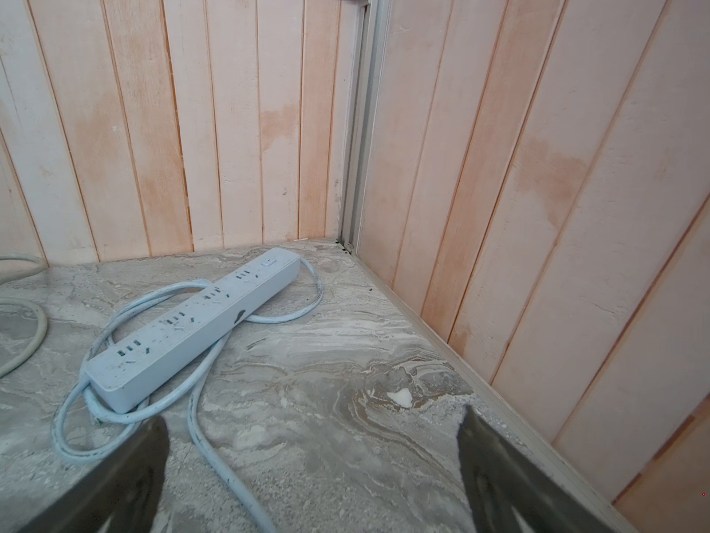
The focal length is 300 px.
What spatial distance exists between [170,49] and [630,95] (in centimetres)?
47.5

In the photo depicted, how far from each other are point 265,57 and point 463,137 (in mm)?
293

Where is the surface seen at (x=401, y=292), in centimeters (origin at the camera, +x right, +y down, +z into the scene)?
(6.6, 3.7, 46.8)

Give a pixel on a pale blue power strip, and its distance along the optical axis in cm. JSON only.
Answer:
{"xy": [191, 323], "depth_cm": 24.8}

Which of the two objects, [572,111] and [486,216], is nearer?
[572,111]

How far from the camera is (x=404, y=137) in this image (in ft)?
1.42

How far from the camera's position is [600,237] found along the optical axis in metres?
0.26

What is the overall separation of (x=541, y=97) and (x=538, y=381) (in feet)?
0.79

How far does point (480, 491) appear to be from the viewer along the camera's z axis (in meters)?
0.09

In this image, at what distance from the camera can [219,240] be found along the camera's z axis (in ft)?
1.57

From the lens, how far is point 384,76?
1.486ft

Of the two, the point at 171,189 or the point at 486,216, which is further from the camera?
the point at 171,189

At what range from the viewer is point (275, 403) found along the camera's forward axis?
0.24 m

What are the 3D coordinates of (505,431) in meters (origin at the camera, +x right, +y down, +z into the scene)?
(0.115, 0.120, 0.252)

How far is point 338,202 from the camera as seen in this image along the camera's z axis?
54.4 centimetres

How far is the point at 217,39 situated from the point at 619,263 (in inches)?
19.25

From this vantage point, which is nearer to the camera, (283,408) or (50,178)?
(283,408)

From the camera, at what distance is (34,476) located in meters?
0.17
